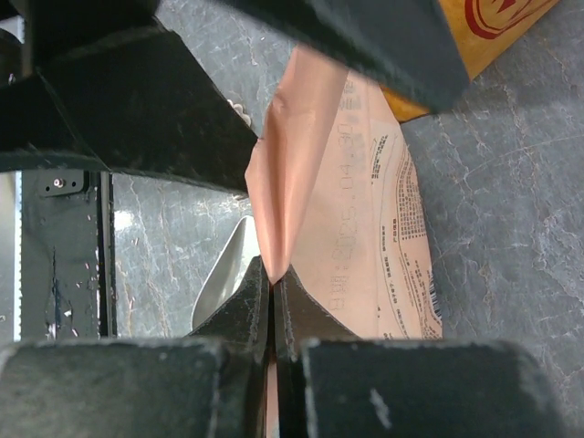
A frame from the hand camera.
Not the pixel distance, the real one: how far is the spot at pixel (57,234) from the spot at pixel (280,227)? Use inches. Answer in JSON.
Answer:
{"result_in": 17.8}
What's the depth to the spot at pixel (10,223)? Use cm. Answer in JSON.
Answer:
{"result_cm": 48.9}
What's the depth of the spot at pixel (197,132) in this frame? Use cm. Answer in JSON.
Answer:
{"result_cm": 14.1}
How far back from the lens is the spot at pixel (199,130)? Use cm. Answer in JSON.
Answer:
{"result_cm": 14.1}
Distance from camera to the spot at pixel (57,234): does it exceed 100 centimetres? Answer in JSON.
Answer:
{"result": false}
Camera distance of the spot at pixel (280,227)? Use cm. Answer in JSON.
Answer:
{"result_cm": 11.5}
